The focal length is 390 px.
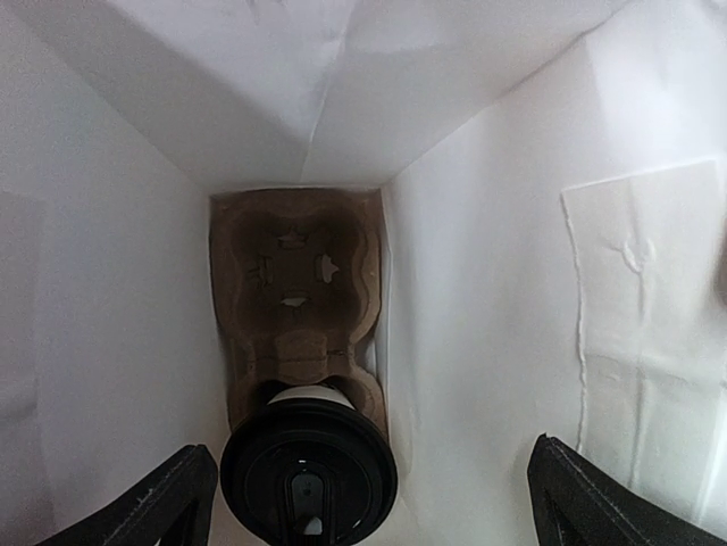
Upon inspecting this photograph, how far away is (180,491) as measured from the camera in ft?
0.254

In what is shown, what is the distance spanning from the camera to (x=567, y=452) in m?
0.080

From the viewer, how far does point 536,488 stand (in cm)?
9.2

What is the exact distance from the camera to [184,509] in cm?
7.9

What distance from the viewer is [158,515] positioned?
0.066 meters

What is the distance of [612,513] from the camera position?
0.182 ft

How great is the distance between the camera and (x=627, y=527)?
0.050 metres

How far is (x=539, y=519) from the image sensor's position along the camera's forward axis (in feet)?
0.283

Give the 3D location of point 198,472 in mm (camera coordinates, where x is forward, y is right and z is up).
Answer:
(90, -46, -55)

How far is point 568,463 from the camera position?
2.99 inches

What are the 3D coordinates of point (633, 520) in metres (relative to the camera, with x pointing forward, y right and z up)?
(0.051, 0.051, -0.047)

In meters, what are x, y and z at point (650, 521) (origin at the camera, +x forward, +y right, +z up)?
(0.048, 0.054, -0.047)
